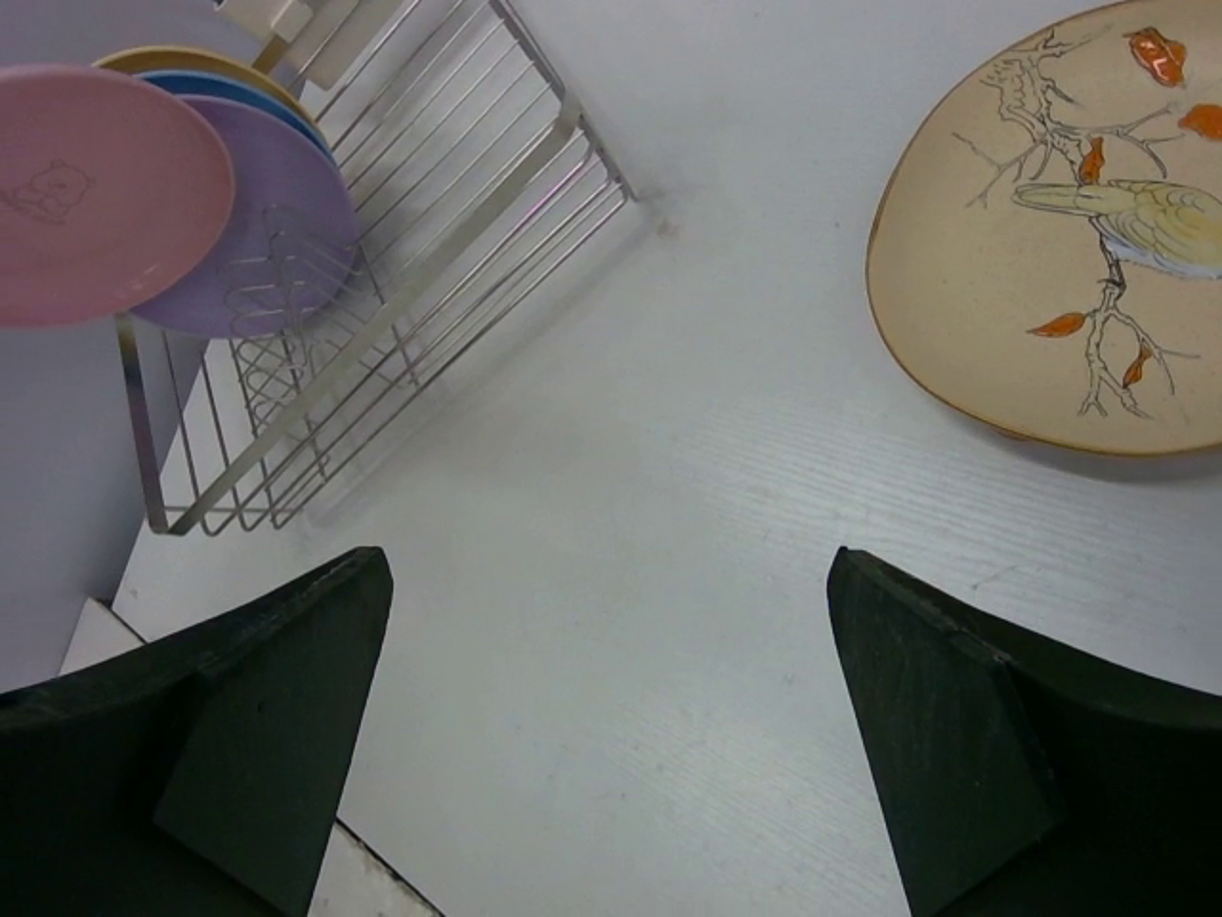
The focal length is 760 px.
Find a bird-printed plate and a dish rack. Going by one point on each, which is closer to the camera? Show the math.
Bird-printed plate: at (1045, 258), depth ≈ 32.6 cm
Dish rack: at (430, 276), depth ≈ 41.9 cm
Comparison: 32.6 < 41.9
Closer to the camera: bird-printed plate
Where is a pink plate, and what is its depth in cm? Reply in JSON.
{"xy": [117, 176], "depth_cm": 46.8}
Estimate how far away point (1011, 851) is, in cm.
8.0
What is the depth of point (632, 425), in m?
0.448
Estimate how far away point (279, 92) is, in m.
0.538
